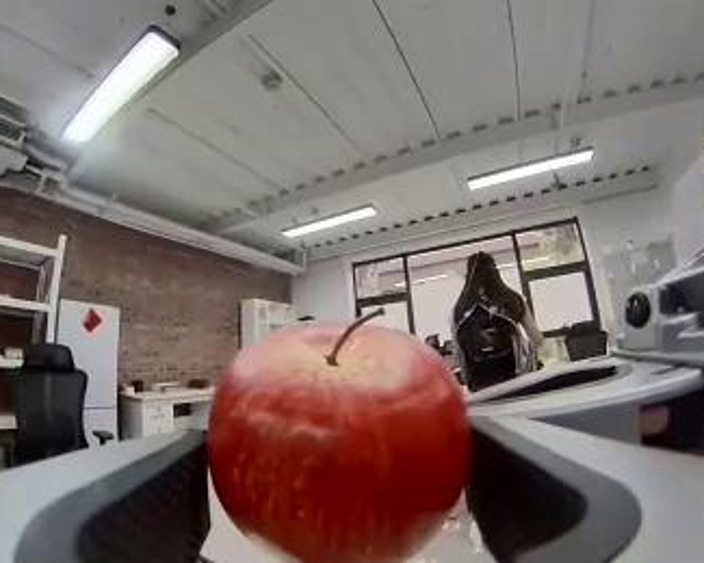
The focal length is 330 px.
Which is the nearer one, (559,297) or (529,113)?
(529,113)

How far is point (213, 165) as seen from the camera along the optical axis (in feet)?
8.53

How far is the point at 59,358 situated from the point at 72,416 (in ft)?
1.18

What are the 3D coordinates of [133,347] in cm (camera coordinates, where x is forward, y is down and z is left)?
(271.1, 66.1, 210.3)

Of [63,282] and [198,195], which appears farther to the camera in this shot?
[198,195]

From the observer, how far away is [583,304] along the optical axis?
356.7cm

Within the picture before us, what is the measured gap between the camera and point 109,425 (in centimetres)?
195.5

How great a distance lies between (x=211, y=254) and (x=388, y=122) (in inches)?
105.62

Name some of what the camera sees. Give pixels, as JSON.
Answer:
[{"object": "red apple", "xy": [341, 449]}]

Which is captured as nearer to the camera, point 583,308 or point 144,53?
point 144,53

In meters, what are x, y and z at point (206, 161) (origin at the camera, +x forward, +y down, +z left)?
(2.535, -1.048, 1.250)

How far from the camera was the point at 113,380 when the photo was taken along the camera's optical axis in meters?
2.07

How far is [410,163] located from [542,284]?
243.2 centimetres

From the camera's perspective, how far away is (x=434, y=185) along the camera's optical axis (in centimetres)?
338.3

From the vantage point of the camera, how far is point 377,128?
7.849ft

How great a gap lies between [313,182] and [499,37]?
6.742ft

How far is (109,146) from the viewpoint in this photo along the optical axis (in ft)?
6.78

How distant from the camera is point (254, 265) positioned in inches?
176.21
